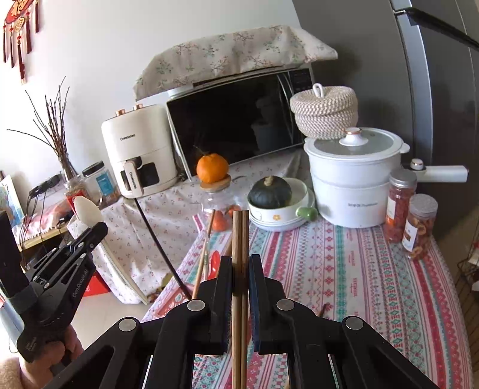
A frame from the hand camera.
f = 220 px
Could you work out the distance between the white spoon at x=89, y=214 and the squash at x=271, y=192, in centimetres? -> Around 39.2 cm.
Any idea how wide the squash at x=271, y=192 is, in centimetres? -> Around 10.4 cm.
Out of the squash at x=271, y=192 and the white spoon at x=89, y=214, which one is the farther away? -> The squash.
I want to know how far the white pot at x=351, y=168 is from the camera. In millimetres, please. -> Around 383 mm.
